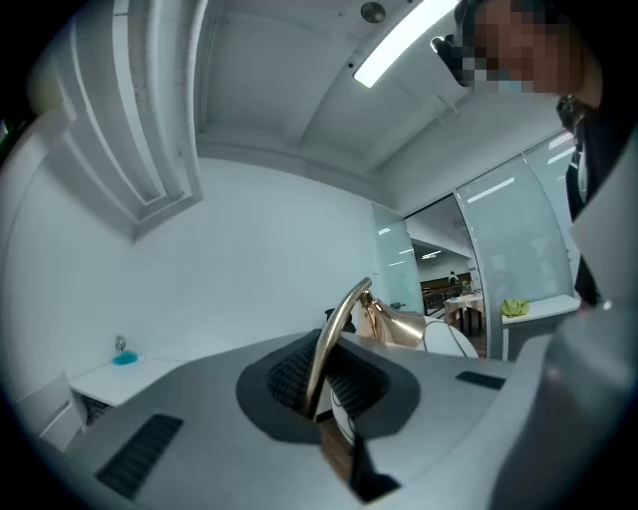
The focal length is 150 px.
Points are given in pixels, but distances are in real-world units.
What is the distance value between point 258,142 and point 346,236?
1610 millimetres

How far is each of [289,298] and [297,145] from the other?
1.981m

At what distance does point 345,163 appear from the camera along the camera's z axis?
220.7 cm

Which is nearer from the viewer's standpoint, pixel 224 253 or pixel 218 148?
pixel 224 253

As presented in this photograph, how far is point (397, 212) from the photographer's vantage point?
7.416 ft

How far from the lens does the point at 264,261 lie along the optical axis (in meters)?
1.143

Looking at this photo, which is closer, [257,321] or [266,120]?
[257,321]

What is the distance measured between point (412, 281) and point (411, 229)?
1.236 meters

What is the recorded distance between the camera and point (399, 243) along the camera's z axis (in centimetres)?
200.5

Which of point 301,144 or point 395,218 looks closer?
point 301,144

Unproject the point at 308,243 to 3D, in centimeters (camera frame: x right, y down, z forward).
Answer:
(-10.4, -11.0, 137.3)

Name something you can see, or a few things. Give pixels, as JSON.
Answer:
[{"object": "thin gold stem", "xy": [333, 333]}]

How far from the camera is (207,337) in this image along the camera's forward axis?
805mm

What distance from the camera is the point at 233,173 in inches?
46.81

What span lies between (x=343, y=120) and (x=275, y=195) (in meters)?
1.581

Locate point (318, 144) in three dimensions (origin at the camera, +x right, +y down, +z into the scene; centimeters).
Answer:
(-2.0, -173.1, 203.7)

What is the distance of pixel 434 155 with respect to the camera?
1.718 meters

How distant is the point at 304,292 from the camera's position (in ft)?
4.035
